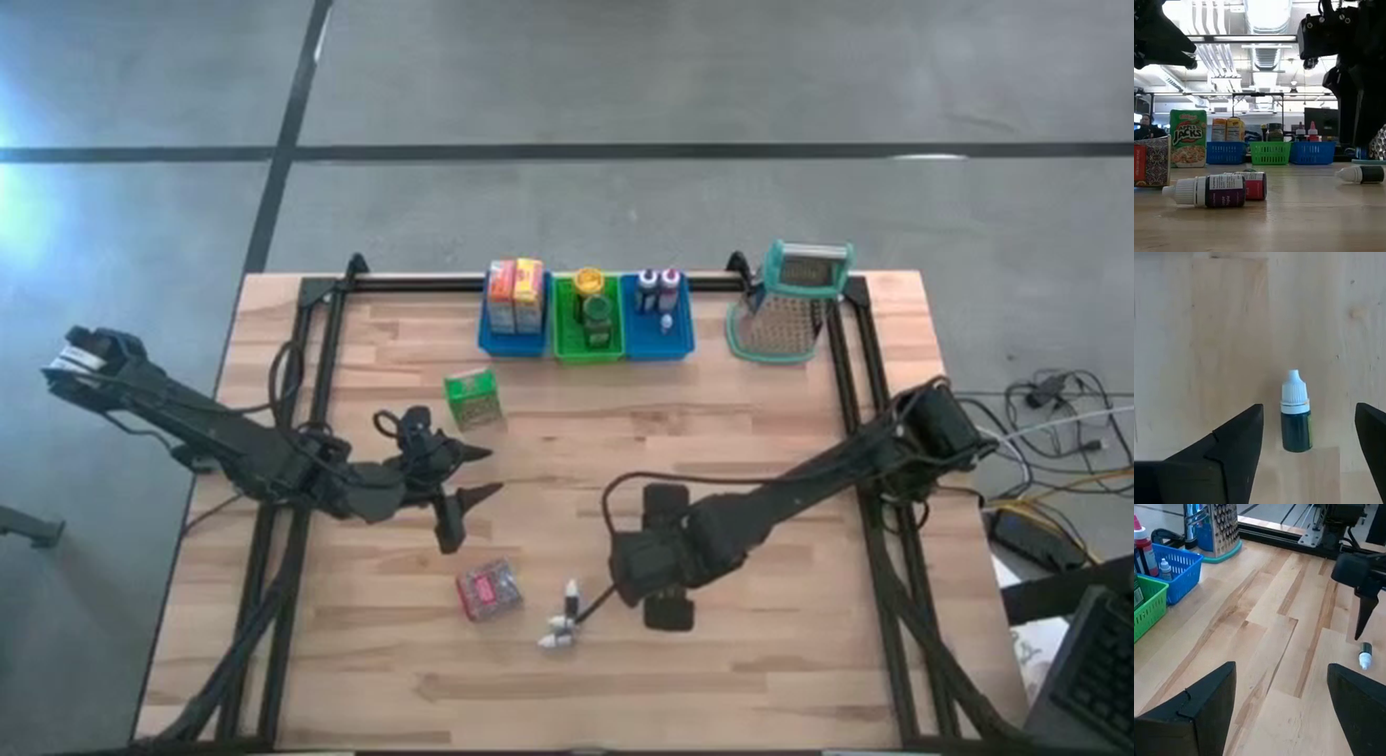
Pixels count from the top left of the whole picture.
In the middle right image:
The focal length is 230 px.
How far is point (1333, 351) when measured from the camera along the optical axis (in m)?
0.143

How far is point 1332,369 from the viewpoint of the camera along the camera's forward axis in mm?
144

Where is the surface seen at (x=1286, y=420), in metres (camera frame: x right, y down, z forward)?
(0.016, 0.025, 0.132)

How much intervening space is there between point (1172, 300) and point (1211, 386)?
5.5 cm

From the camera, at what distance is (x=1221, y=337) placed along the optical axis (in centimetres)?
14.4

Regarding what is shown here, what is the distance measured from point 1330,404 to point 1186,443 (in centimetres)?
9.6

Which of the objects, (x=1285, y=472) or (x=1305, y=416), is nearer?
(x=1305, y=416)

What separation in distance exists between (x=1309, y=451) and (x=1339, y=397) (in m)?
0.042

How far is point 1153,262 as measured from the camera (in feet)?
0.460

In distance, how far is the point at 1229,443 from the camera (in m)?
0.070

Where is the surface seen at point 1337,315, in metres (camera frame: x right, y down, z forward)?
(0.050, -0.040, 0.140)

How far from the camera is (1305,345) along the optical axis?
143 millimetres

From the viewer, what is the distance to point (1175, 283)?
5.56 inches

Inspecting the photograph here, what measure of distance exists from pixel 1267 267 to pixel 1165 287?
0.201 feet

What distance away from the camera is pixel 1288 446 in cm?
13.5
